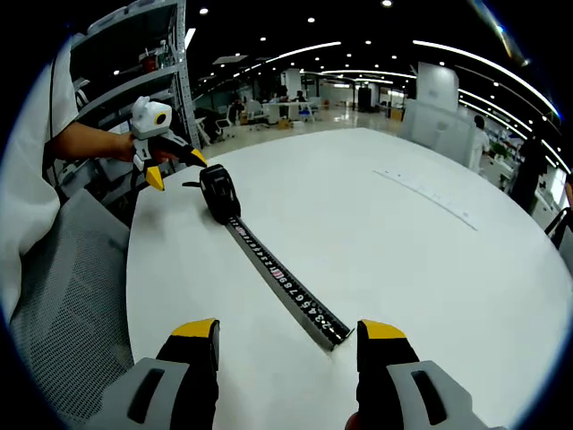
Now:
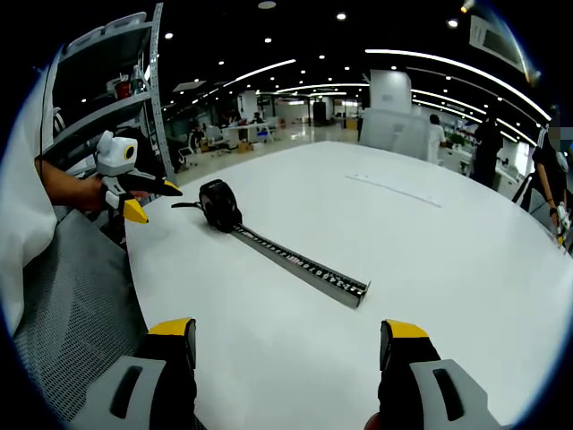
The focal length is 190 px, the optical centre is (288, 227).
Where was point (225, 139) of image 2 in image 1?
[265, 114]
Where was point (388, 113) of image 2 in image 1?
[433, 109]
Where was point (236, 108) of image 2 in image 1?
[279, 85]
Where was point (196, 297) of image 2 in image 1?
[172, 293]
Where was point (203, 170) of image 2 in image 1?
[239, 143]
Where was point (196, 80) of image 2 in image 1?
[237, 54]
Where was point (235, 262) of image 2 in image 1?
[219, 261]
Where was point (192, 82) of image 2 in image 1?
[232, 56]
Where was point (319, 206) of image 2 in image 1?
[332, 206]
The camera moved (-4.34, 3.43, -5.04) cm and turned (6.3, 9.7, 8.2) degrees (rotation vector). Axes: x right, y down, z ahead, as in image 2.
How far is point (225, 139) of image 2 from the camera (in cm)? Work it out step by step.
Same point in image 1: (265, 114)
Lens distortion: too large to triangulate
Depth by eye ≈ 453.5 cm
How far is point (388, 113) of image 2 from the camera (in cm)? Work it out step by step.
Same point in image 1: (433, 109)
Lens distortion: too large to triangulate
Depth by eye ≈ 89.1 cm
